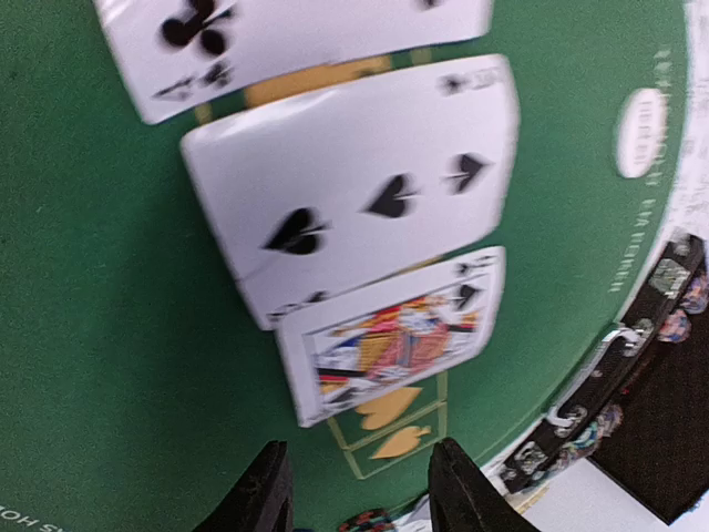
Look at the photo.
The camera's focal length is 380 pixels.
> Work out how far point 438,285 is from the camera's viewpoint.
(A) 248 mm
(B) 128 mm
B
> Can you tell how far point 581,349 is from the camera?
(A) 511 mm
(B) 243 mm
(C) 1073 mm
B
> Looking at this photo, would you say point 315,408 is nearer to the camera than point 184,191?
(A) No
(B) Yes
A
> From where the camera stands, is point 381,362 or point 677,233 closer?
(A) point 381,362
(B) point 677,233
A
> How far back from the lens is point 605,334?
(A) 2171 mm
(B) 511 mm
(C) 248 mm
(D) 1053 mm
C
